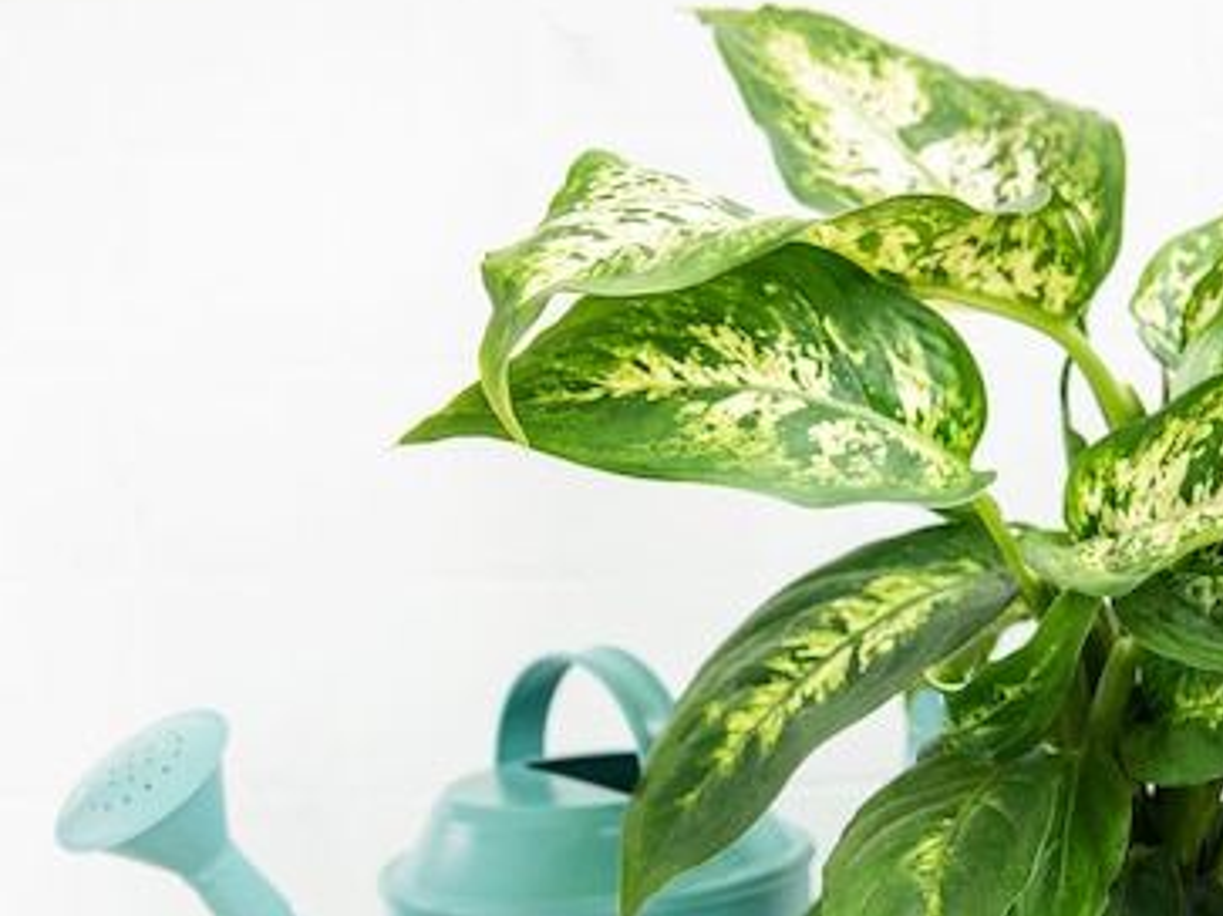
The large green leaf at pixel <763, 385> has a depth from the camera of 1001 millimeters.
